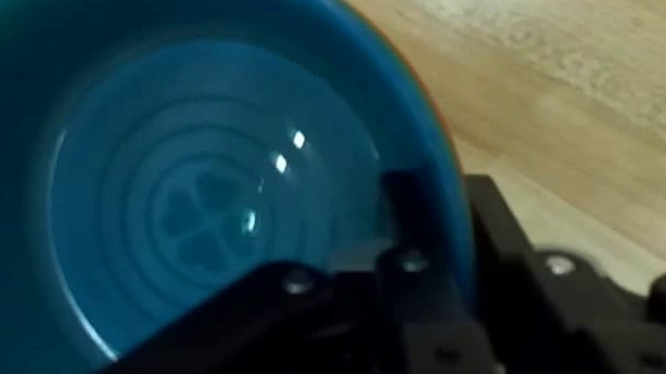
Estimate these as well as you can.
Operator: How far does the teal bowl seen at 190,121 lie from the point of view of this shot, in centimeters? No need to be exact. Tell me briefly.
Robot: Measured from the camera, the teal bowl seen at 190,121 is 19 cm away.
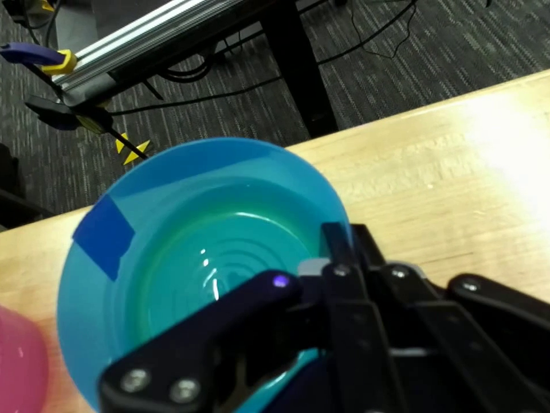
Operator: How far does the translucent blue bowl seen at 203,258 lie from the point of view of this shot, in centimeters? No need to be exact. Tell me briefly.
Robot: Measured from the camera, the translucent blue bowl seen at 203,258 is 20 cm away.
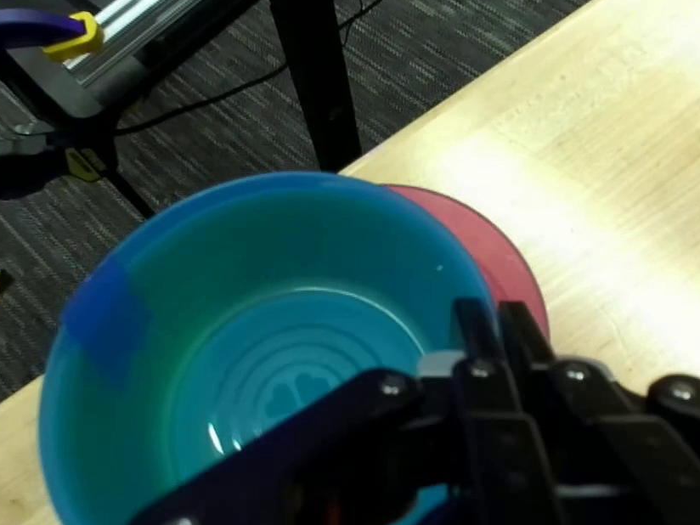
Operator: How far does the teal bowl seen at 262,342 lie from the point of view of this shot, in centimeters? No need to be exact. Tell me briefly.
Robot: Measured from the camera, the teal bowl seen at 262,342 is 21 cm away.
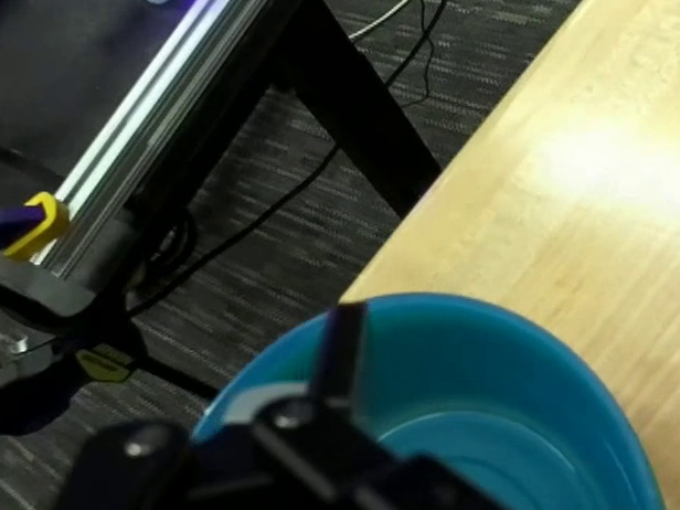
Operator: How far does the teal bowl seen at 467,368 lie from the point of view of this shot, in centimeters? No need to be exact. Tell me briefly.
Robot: Measured from the camera, the teal bowl seen at 467,368 is 20 cm away.
